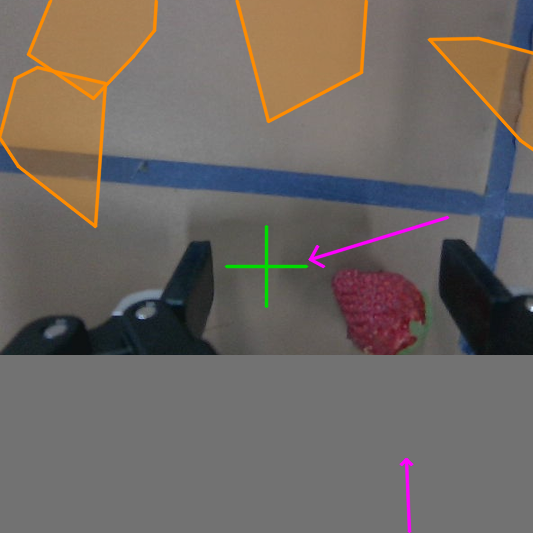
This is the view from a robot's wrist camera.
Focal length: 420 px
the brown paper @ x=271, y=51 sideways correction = 2 centimetres to the left
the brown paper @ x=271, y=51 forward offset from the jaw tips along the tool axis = 1 centimetre
